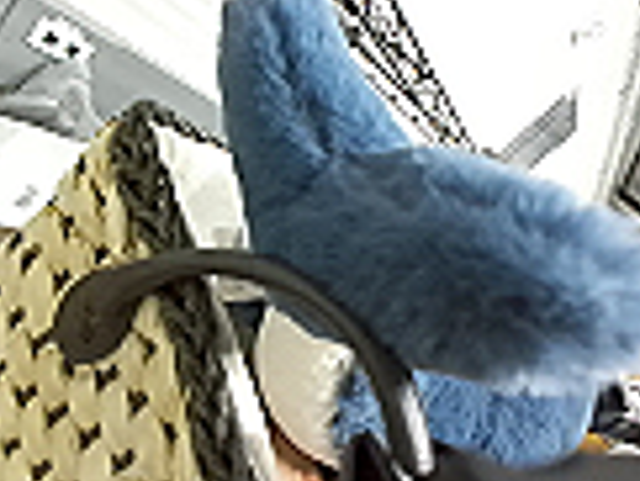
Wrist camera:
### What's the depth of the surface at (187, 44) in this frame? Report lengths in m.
Looks like 0.705 metres.

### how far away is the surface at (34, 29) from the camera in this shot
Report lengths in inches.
Maybe 20.8 inches.

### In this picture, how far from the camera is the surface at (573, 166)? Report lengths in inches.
Looks like 96.1 inches.

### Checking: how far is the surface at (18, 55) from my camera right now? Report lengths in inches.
That's 21.1 inches.

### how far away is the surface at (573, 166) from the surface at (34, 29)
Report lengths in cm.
About 249.9 centimetres.

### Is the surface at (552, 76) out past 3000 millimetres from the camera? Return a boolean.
false

